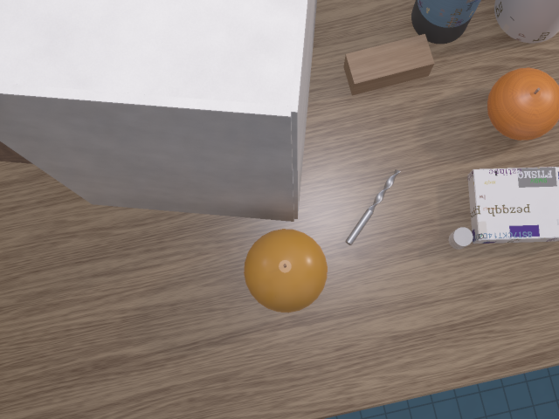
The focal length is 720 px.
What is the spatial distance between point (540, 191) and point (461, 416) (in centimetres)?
77.8

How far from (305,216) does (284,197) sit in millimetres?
118

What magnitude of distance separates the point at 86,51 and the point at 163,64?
0.146ft

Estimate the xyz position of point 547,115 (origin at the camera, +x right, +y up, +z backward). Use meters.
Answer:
(0.253, 0.089, -0.678)

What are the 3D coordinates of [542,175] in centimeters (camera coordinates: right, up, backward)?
(25.7, 3.4, -70.1)

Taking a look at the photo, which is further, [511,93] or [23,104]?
[511,93]

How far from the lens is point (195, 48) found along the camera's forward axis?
40.2cm

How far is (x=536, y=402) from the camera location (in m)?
1.355

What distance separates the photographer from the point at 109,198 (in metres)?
0.691

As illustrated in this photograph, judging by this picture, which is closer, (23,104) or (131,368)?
(23,104)

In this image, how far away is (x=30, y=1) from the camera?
0.410 metres

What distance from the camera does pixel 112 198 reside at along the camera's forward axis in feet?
2.262

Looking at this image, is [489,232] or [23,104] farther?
[489,232]

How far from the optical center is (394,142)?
737 mm

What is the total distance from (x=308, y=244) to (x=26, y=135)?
0.903ft

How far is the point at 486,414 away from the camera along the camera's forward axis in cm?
135.3

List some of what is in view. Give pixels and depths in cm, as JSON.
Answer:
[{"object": "block", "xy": [388, 65], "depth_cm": 71.7}, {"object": "cylinder", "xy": [460, 238], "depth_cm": 69.3}]

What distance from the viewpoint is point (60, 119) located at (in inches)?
17.27
